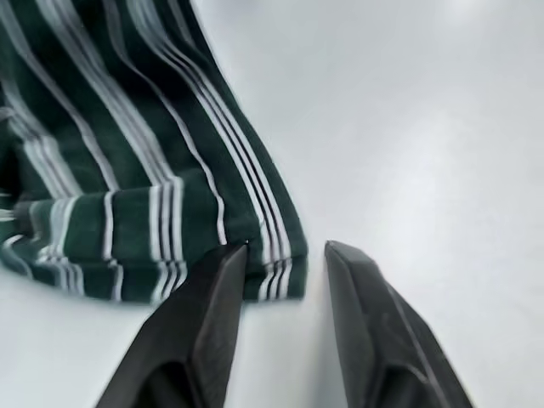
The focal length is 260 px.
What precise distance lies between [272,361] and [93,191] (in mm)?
109

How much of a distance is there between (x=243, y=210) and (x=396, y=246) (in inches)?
2.44

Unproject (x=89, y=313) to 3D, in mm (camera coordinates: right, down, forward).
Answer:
(-83, 40, 113)

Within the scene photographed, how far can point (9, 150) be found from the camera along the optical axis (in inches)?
5.13

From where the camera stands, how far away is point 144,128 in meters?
0.12

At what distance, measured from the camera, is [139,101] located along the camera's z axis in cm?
12.2

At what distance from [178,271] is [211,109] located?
75 mm

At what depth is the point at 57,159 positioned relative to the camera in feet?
0.41

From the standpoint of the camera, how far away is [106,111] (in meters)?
0.12

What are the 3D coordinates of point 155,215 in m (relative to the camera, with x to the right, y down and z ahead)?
(-0.051, -0.003, 0.109)

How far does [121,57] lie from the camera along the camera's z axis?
0.415ft

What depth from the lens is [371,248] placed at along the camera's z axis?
0.10m

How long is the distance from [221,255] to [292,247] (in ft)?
0.10

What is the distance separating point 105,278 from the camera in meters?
0.11

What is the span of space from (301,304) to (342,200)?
4.7 cm

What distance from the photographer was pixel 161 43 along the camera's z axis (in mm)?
127

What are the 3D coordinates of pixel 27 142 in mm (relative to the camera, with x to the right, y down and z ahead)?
(-126, -40, 129)
